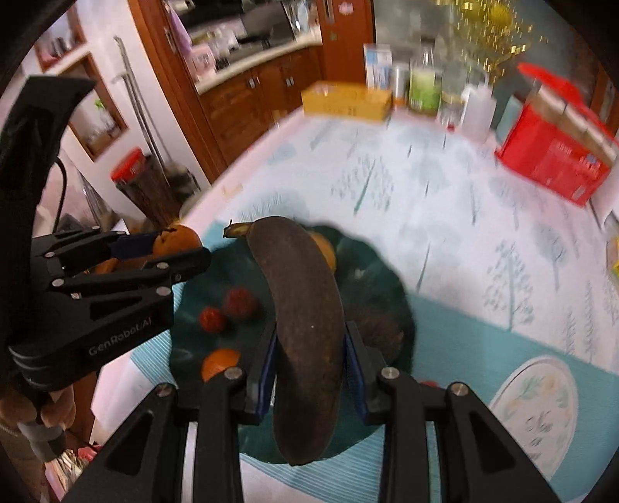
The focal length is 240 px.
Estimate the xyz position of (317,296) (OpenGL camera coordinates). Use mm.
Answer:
(3, -13, -104)

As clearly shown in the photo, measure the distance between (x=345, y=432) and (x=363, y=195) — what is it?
272mm

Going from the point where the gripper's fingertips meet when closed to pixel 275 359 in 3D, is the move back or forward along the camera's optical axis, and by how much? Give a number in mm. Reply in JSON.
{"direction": "back", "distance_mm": 33}

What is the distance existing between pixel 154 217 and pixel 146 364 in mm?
1112

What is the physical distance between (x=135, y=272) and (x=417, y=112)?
1.826ft

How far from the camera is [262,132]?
1358 mm

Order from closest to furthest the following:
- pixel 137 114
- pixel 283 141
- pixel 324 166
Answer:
pixel 324 166, pixel 283 141, pixel 137 114

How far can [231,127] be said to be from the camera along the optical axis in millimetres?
1113

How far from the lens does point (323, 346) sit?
0.311ft

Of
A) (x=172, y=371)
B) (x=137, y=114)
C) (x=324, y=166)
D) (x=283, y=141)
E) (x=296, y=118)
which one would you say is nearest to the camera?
(x=172, y=371)

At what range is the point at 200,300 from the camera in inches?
9.15

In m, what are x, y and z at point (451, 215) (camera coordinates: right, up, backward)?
(0.186, 0.067, -0.267)

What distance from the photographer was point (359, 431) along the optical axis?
151 millimetres

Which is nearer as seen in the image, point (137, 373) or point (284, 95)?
point (137, 373)

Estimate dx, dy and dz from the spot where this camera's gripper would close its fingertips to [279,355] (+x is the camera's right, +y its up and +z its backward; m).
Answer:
(-0.014, -0.002, 0.031)

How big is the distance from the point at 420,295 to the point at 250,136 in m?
1.428

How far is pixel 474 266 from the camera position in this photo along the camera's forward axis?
0.229 meters

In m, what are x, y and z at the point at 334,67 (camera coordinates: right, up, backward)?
(0.064, 0.536, -0.469)

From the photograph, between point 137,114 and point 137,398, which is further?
point 137,114

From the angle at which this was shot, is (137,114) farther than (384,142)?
Yes

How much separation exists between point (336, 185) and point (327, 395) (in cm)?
28.1

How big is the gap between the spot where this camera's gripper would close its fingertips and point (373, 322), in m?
0.057

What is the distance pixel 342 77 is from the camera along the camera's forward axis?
1.580ft

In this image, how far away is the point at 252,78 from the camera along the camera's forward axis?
3.475ft

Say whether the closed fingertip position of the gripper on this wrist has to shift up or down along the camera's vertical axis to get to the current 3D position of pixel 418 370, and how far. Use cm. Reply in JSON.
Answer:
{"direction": "down", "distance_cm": 6.0}

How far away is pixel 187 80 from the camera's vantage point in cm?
66.4

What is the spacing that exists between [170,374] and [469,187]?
18.72 inches
